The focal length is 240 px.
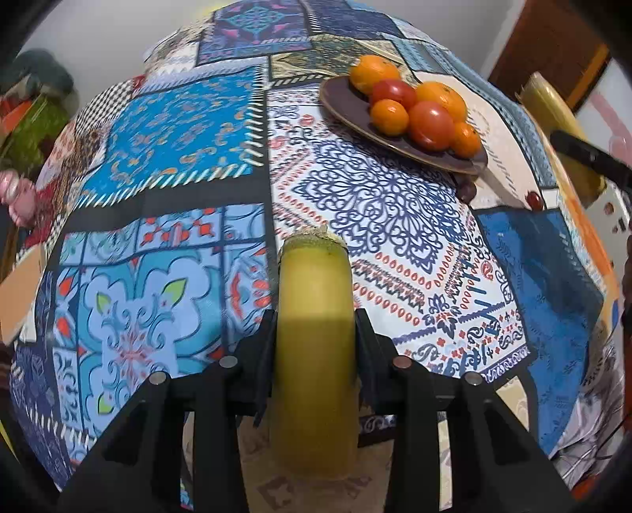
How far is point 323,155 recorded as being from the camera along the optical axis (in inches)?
7.26

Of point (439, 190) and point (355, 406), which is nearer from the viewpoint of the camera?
point (355, 406)

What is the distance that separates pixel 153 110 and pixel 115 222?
9.25 inches

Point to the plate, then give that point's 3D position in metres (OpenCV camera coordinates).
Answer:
(348, 106), at (0.032, -0.151, 0.214)

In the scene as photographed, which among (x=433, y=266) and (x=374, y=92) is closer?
(x=433, y=266)

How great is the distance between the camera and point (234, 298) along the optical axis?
0.410 ft

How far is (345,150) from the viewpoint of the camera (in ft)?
0.611

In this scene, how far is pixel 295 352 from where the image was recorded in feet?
0.302

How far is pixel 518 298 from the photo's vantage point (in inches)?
5.61

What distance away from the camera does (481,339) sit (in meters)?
0.120

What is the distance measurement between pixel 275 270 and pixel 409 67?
0.420 meters

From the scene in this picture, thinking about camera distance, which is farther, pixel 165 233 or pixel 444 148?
pixel 444 148

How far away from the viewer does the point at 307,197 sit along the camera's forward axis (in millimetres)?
164

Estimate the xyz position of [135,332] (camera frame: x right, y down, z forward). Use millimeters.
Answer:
(-112, 48, 113)

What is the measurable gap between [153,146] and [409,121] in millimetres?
240

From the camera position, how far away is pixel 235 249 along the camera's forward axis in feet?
0.457

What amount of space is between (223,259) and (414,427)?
0.126m

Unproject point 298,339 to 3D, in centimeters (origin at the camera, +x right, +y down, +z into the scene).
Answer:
(-0.7, 3.5, 9.4)
